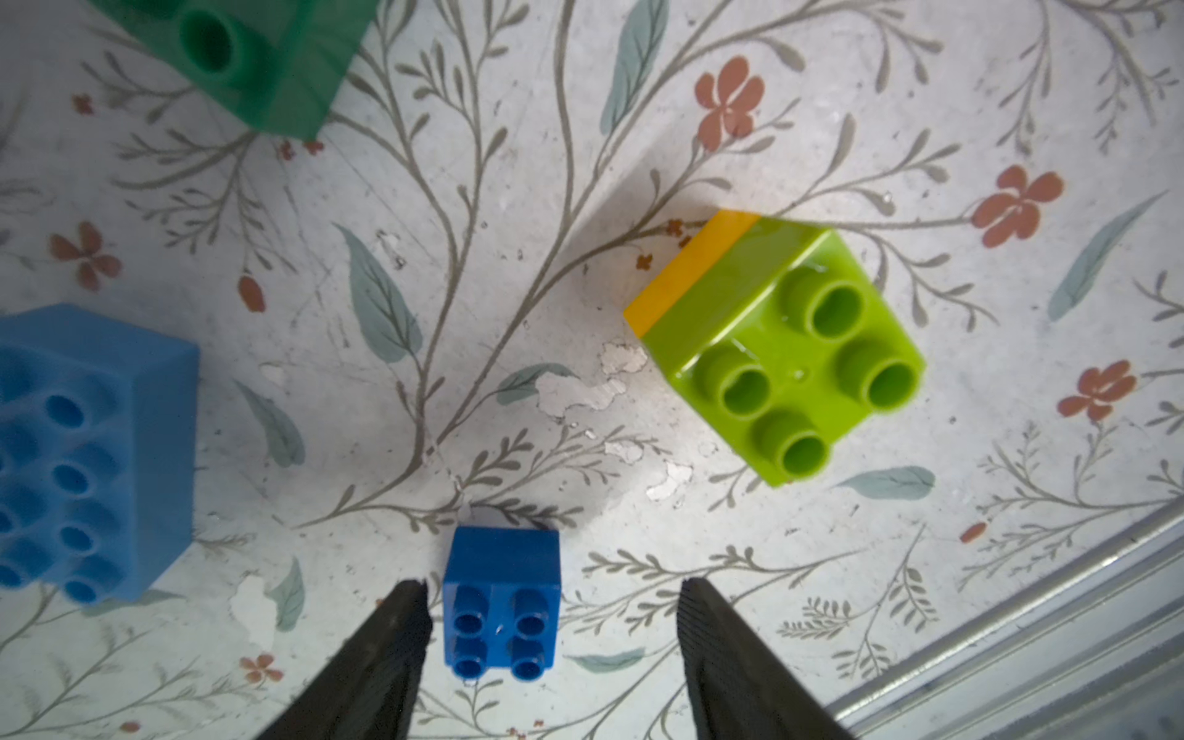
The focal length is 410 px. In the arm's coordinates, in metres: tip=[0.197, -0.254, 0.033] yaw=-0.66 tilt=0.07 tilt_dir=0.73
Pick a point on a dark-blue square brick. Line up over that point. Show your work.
Dark-blue square brick: pixel (502, 603)
Where the gripper would land: (563, 522)
Error right in the image ≈ -0.016 m
Error up in the image ≈ -0.010 m
Image right, in the arm's axes = (cos(yaw), sin(yaw)) = (cos(-0.66), sin(-0.66)) = (0.790, -0.613)
Image up, in the arm's axes = (-sin(yaw), cos(yaw)) = (0.613, 0.790)
Move = error right × image right + error up × image up = -0.016 × (0.790, -0.613) + (-0.010) × (0.613, 0.790) = (-0.019, 0.002) m
Target = tip + move = (0.197, -0.254) + (-0.019, 0.002) = (0.178, -0.252) m
Length of the move = √((-0.019)² + 0.002²) = 0.019 m
Lined up already (within 0.02 m)? 0.019 < 0.02, so yes
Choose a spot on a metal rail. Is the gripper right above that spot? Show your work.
Metal rail: pixel (1026, 641)
Where the gripper would land: (563, 522)
Error right in the image ≈ 0.155 m
Error up in the image ≈ -0.052 m
Image right, in the arm's axes = (cos(yaw), sin(yaw)) = (cos(-0.66), sin(-0.66)) = (0.790, -0.613)
Image up, in the arm's axes = (-sin(yaw), cos(yaw)) = (0.613, 0.790)
Move = error right × image right + error up × image up = 0.155 × (0.790, -0.613) + (-0.052) × (0.613, 0.790) = (0.091, -0.136) m
Target = tip + move = (0.197, -0.254) + (0.091, -0.136) = (0.288, -0.390) m
Length of the move = √(0.091² + (-0.136)²) = 0.164 m
Lined up (within 0.02 m)? 0.164 ≥ 0.02, so no
